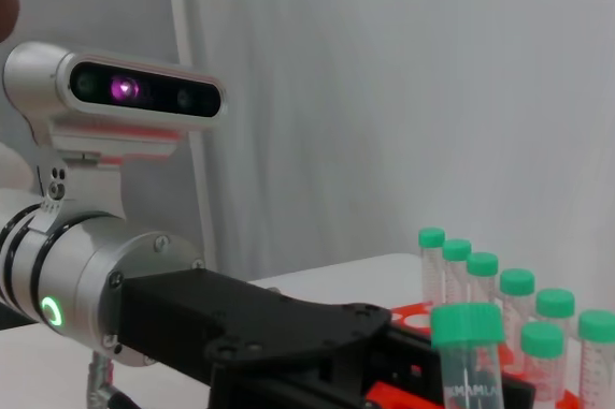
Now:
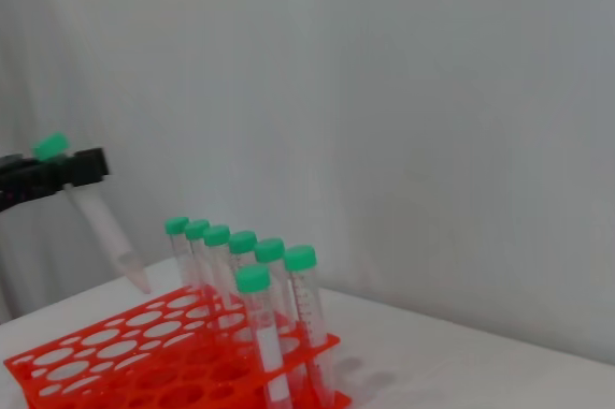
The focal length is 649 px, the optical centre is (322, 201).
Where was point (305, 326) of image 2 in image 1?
[586, 406]
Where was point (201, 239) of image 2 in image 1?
[462, 262]
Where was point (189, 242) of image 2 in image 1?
[445, 260]
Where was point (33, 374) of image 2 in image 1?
hidden
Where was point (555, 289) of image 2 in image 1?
out of view
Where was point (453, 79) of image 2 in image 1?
out of view
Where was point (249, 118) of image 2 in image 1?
[522, 129]
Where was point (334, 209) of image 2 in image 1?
[608, 254]
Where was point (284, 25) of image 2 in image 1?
[598, 33]
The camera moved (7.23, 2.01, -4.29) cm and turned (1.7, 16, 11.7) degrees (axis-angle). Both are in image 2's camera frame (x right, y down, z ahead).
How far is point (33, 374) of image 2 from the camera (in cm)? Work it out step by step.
Match in image 1: hidden, so can't triangulate
Depth by eye ≈ 48.7 cm
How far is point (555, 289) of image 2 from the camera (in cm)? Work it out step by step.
Match in image 1: out of view, so can't triangulate
Depth by eye ≈ 49.3 cm
